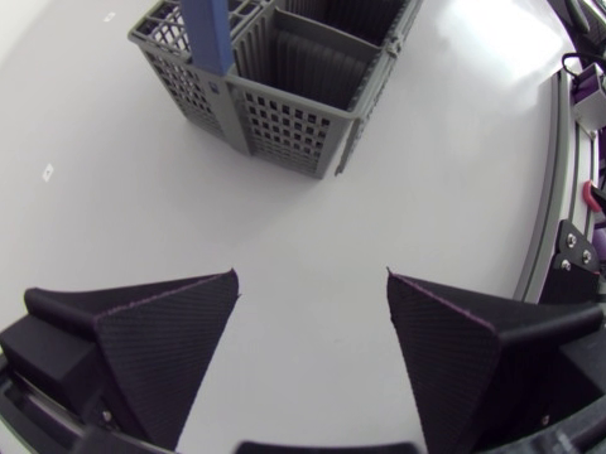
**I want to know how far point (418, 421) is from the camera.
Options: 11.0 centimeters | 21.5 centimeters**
21.5 centimeters

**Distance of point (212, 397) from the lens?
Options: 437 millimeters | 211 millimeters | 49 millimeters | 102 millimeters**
211 millimeters

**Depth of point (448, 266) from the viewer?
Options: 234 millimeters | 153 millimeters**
234 millimeters

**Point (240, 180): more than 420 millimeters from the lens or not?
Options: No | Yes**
No

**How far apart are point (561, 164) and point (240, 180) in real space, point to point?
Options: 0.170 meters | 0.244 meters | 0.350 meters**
0.350 meters

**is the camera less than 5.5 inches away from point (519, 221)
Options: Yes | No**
No

